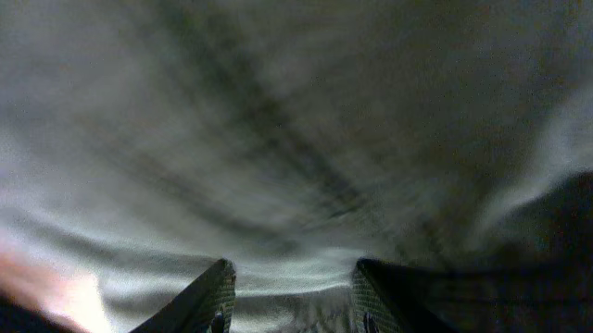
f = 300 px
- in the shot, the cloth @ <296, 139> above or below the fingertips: Above.
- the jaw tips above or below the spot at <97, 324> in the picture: Above.
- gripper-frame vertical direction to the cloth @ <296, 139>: Up.
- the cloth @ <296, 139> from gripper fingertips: 4.3 cm.
